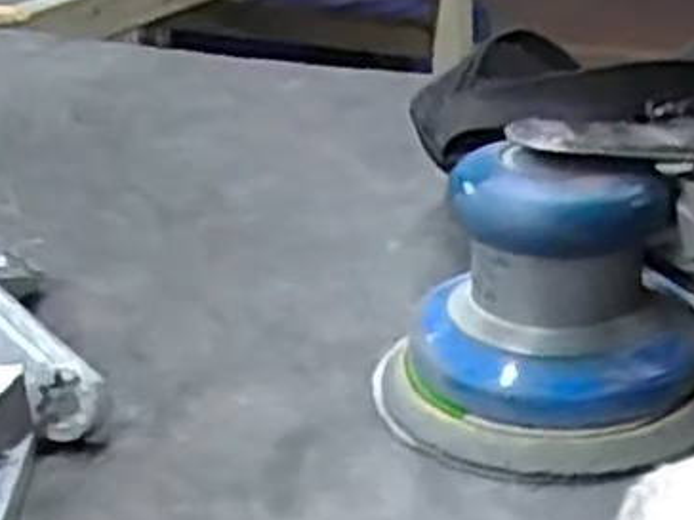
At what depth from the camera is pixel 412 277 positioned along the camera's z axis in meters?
0.549

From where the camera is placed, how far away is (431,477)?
411 millimetres

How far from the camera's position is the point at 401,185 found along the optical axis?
2.114ft

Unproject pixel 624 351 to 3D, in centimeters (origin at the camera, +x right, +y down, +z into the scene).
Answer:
(8.8, 2.9, 41.6)

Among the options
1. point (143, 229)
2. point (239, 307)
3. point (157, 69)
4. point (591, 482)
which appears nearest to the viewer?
point (591, 482)

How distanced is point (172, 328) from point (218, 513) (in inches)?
5.06

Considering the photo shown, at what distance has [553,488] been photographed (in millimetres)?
400

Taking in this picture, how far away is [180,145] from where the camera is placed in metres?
0.735

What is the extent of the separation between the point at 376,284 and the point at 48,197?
204mm

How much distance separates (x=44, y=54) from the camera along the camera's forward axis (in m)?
0.919

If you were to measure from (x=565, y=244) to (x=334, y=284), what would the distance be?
164mm

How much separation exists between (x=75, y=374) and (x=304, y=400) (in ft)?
0.259

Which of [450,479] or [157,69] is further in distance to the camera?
[157,69]

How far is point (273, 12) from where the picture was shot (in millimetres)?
1873

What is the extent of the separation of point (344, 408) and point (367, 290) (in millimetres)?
96

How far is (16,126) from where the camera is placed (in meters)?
0.761

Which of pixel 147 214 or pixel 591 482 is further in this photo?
pixel 147 214

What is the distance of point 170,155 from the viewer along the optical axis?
72.5 cm

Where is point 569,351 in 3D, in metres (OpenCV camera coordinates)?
(0.070, 0.029, 0.415)

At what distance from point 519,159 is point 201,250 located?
0.206 meters

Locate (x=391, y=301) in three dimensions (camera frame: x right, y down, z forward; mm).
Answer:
(18, 17, 528)

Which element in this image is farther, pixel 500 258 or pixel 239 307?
pixel 239 307

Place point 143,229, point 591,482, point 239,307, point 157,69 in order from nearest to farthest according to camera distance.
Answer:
point 591,482 → point 239,307 → point 143,229 → point 157,69
